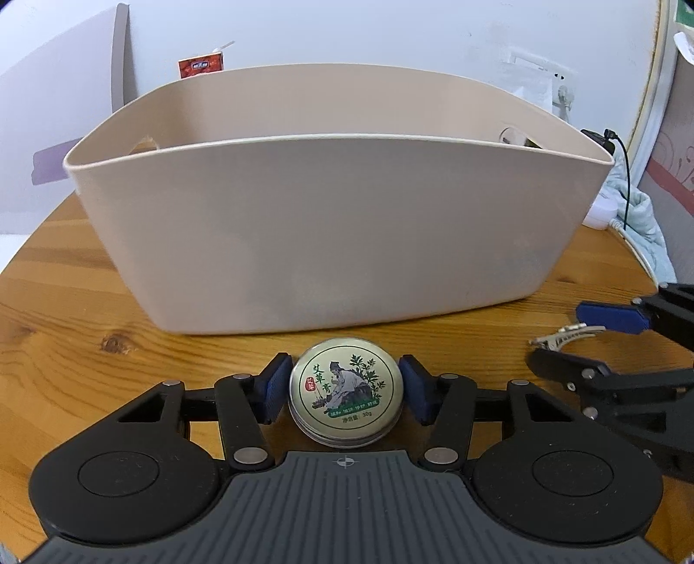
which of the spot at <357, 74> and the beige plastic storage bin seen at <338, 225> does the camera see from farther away Farther: the spot at <357, 74>
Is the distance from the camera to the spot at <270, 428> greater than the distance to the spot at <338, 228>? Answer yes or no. Yes
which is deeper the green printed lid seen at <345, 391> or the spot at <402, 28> That's the spot at <402, 28>.
